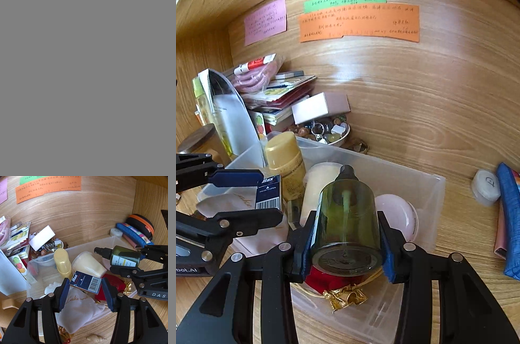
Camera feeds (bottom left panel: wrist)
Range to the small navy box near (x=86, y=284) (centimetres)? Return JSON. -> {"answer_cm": 11.8}
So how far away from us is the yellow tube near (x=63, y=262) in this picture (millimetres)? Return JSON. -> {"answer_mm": 118}
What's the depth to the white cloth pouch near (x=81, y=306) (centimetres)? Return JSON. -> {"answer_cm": 10.1}
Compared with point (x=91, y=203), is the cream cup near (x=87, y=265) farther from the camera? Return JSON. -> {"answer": false}
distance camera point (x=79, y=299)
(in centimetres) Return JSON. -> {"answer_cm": 11.5}
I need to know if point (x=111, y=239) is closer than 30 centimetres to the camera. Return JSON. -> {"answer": true}
